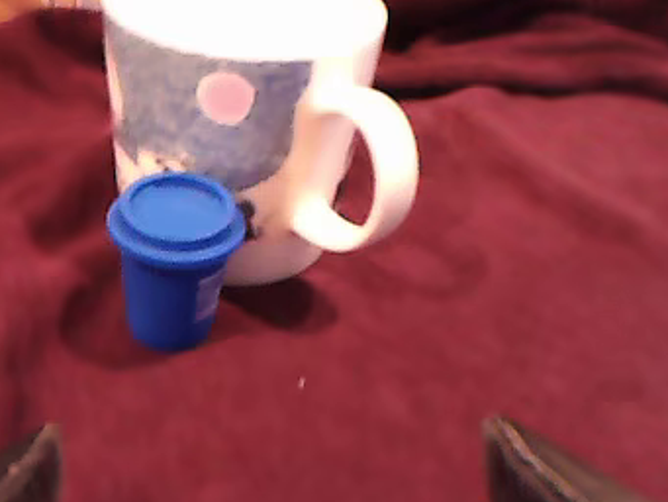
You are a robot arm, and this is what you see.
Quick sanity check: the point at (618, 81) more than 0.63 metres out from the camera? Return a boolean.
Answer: False
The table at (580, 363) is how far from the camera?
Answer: 0.266 metres.
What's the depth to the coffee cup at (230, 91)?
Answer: 0.229 metres.
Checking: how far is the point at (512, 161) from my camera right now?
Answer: 0.356 metres.
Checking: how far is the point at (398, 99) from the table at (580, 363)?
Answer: 0.172 metres.
